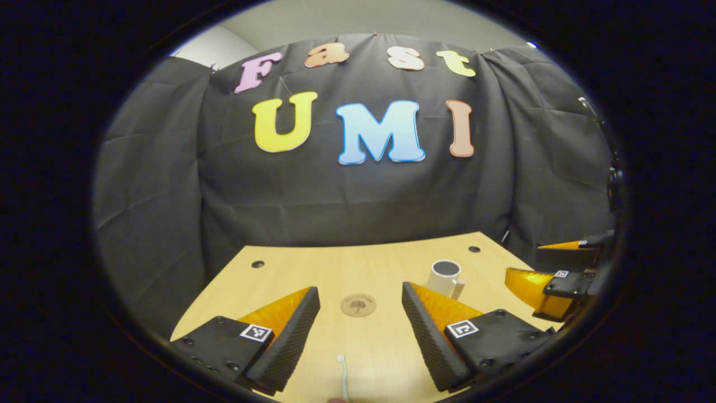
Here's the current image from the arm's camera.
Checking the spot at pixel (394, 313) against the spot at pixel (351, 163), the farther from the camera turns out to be the spot at pixel (351, 163).
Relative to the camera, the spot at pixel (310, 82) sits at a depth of 0.609 meters.
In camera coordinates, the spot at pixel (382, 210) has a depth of 0.759 meters.
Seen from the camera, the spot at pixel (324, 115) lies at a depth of 0.649 meters.
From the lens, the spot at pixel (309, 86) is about 0.615 meters away.
